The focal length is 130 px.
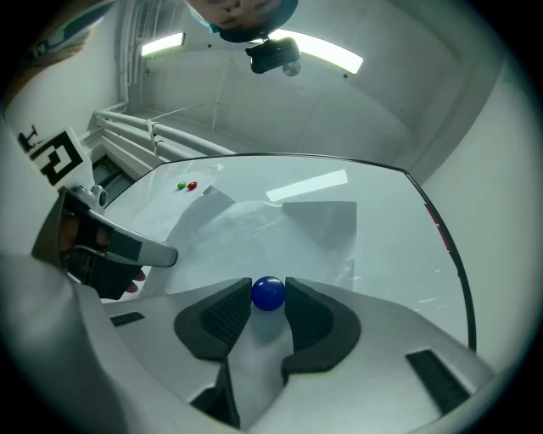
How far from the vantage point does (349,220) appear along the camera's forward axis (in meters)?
0.165

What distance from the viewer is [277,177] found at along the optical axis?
283 millimetres

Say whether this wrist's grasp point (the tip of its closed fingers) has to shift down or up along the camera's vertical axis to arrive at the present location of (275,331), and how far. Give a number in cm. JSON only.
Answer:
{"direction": "down", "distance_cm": 5.2}

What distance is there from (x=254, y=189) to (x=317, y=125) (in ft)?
6.008

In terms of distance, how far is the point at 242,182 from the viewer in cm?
28.4

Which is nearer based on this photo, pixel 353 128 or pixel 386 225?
pixel 386 225

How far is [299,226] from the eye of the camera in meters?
0.171

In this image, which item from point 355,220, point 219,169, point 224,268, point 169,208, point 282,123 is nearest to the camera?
point 224,268

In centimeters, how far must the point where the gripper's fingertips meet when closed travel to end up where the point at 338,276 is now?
8.0

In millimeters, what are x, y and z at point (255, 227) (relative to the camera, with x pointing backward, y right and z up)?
(-177, -22, -18)

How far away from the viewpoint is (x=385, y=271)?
112 mm

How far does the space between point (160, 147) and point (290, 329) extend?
1.375 m

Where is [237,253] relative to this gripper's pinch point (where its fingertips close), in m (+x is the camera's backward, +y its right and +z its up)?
(-0.047, -0.036, 0.005)

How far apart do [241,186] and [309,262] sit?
8.14 inches

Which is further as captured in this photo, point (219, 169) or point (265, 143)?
point (265, 143)

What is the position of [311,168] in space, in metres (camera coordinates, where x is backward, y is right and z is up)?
(-0.304, 0.101, 0.117)

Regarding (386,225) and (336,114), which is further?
(336,114)

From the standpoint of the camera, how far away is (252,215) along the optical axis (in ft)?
0.621

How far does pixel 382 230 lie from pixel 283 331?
0.179 m

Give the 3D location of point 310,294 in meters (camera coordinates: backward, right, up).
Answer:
(-0.071, 0.024, -0.050)

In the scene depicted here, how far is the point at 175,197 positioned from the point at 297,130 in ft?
6.147

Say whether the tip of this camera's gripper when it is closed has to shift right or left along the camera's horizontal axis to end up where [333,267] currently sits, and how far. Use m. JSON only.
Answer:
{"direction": "right", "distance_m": 0.075}

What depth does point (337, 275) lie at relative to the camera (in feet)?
0.398

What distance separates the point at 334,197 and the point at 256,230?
0.479 feet

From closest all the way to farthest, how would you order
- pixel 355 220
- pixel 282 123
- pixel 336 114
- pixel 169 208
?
pixel 355 220 < pixel 169 208 < pixel 336 114 < pixel 282 123

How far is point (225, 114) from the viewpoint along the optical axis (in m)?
1.651

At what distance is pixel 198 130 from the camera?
183.3 cm
